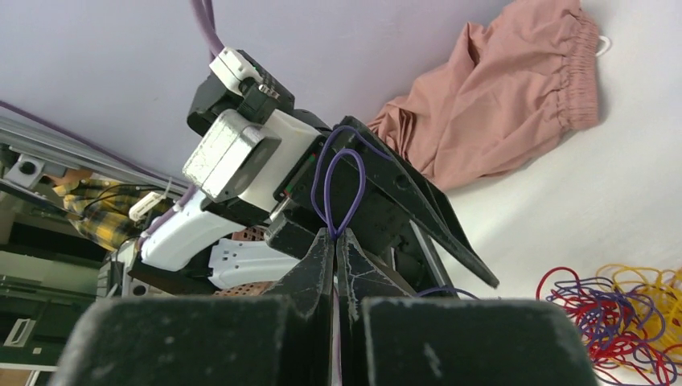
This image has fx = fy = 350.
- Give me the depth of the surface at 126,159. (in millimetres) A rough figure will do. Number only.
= 674
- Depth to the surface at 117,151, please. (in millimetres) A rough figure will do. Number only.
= 661
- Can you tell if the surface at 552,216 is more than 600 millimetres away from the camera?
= No.
